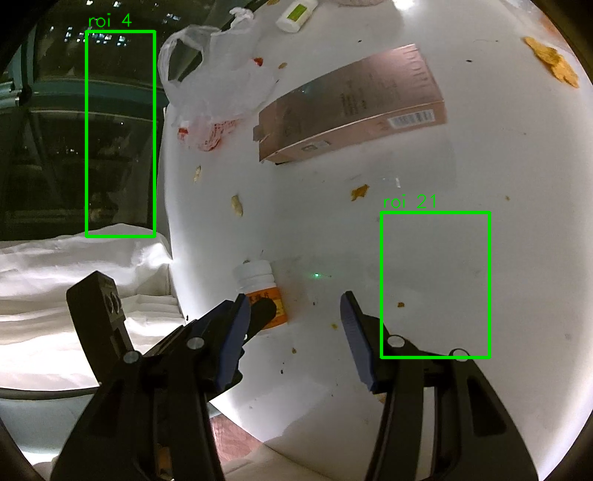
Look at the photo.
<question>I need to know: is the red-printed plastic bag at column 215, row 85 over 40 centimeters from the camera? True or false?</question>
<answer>False.</answer>
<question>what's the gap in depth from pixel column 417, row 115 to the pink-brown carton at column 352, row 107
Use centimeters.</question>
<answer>2 centimeters.</answer>
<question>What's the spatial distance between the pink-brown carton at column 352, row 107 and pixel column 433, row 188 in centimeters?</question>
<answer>8 centimeters.</answer>
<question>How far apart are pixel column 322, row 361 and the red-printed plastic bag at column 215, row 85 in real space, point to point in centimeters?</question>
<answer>30 centimeters.</answer>
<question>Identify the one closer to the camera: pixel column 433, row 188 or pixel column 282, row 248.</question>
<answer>Pixel column 433, row 188.</answer>
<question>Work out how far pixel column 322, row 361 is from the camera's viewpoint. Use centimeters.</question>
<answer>20 centimeters.</answer>
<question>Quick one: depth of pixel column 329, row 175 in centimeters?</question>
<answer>18 centimeters.</answer>
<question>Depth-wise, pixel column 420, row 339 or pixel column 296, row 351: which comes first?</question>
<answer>Pixel column 420, row 339.</answer>
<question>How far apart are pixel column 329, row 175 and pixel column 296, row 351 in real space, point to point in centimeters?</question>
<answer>17 centimeters.</answer>
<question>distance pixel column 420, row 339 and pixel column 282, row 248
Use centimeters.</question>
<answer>15 centimeters.</answer>
